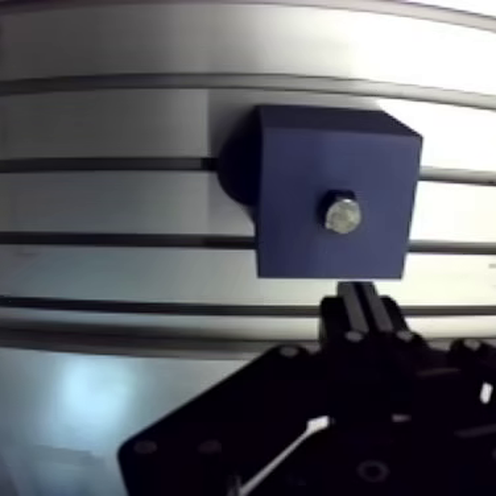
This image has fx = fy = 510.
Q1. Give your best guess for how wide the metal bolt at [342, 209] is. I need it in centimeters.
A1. Maybe 1.8 centimeters.

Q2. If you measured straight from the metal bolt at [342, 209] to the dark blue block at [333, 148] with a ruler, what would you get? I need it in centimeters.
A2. Best guess: 2.8 centimeters.

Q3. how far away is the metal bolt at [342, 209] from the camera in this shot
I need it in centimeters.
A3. Depth: 22.9 centimeters.

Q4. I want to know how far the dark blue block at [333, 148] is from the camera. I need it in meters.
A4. It's about 0.223 meters away.

